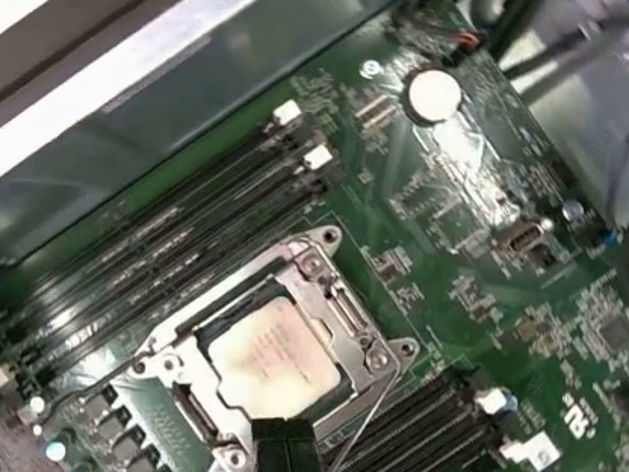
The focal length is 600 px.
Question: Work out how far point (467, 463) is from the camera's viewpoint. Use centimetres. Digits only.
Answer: 24.9

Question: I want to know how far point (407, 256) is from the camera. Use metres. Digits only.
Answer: 0.250

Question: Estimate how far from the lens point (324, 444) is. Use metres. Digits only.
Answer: 0.248

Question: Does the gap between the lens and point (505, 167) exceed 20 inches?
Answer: no

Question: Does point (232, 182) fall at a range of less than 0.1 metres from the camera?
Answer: no

